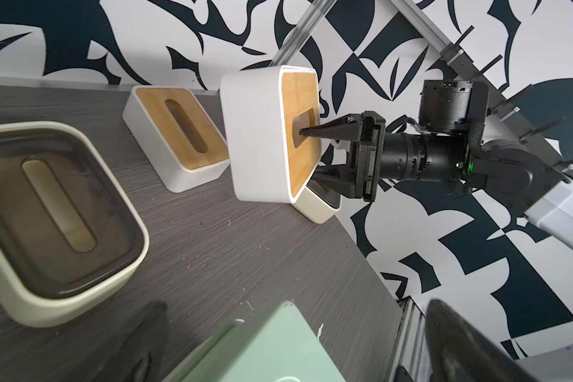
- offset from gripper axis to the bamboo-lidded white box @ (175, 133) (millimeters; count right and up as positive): -196, -70
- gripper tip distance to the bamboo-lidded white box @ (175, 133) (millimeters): 424
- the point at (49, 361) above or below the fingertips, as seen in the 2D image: below
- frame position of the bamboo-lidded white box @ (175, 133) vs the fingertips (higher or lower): higher
